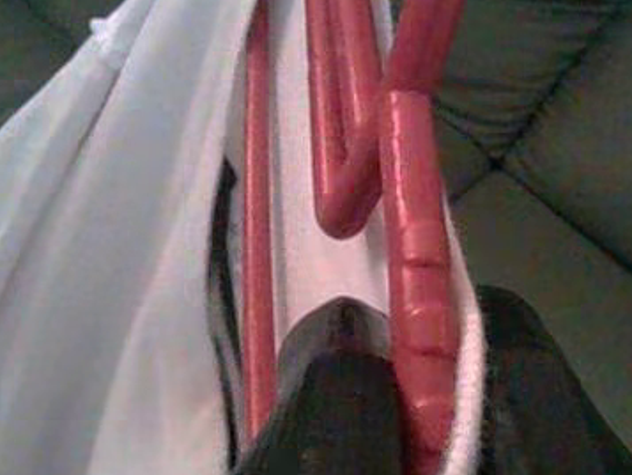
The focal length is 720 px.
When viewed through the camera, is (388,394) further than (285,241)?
No

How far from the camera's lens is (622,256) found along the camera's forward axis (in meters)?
0.823

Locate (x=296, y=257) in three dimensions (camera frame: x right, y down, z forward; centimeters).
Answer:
(-0.4, 0.4, 14.6)

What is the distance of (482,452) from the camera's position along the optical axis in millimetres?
63

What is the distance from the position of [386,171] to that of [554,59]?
0.833 metres

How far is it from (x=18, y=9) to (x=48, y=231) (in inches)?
16.11

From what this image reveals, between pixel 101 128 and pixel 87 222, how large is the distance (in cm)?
3.5

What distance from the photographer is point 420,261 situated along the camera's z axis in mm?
73

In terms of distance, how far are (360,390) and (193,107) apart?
174 mm

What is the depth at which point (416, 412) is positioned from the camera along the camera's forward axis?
66mm

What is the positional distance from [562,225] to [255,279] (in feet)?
2.426

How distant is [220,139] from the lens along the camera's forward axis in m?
0.202

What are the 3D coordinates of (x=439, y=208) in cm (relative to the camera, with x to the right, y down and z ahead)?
(1.3, -0.3, 7.7)

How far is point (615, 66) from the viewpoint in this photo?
2.721ft

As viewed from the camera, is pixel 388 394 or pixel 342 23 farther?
pixel 342 23

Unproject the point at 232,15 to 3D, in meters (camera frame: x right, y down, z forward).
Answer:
(-0.023, -0.062, 0.206)

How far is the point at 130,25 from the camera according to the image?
259 millimetres

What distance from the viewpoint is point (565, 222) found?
83.8 centimetres

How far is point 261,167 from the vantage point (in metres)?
0.173
